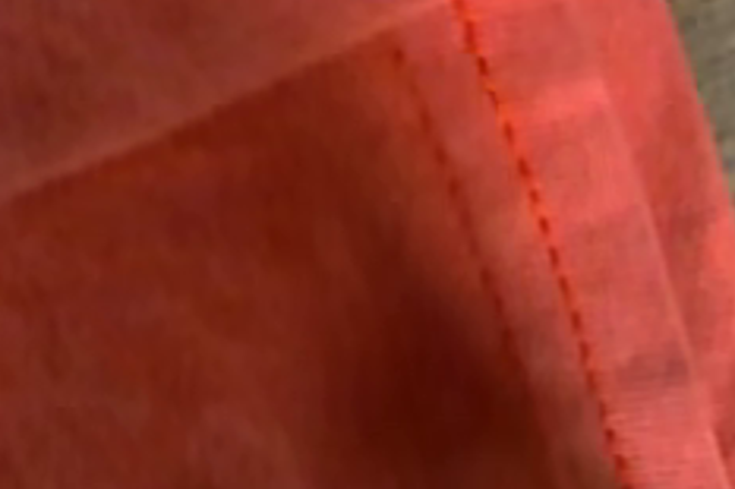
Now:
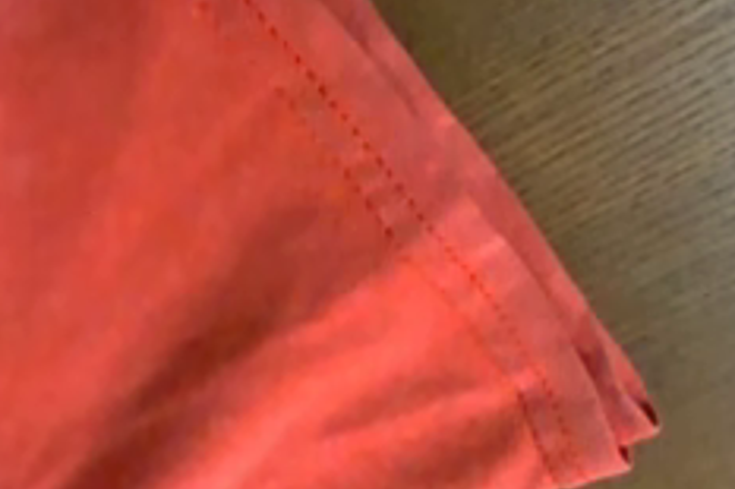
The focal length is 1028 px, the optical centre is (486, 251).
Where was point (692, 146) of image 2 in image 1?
out of view
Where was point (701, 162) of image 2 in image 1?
out of view
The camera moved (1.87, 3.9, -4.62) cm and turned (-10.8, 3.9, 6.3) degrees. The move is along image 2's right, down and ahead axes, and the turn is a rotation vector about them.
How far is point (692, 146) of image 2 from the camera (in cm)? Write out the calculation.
Match in image 1: out of view, so can't triangulate
Depth ~ 17.7 cm
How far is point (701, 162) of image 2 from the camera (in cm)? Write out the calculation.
Match in image 1: out of view, so can't triangulate
Depth ~ 17.9 cm
